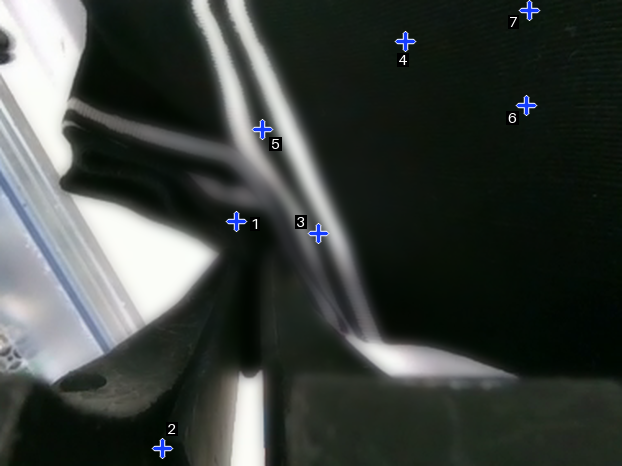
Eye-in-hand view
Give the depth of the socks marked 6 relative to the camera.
0.085m
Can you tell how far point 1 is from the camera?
0.143m
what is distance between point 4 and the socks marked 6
0.020m
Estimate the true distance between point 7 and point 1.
0.083m
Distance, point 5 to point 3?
0.024m
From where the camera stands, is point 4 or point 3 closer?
Point 4
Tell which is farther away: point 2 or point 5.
Point 5
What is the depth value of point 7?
0.077m
